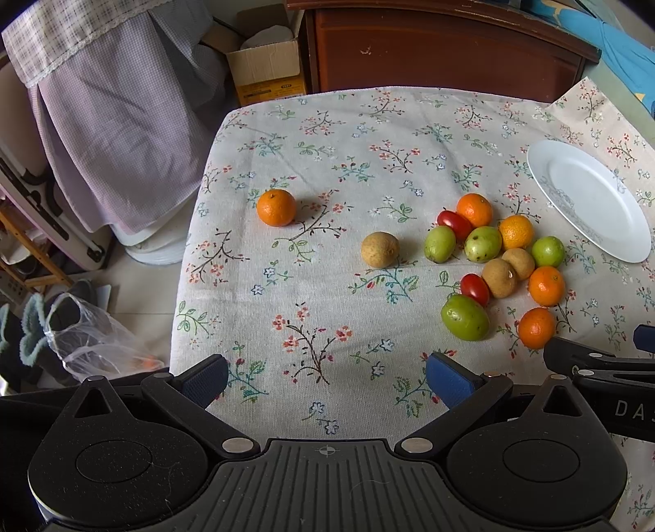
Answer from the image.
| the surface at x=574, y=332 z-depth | 189 millimeters |
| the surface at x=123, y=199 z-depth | 447 millimeters |
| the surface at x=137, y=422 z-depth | 60 millimeters |
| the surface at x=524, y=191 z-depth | 273 millimeters |
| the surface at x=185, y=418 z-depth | 69 millimeters |
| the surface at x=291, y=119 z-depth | 349 millimeters |
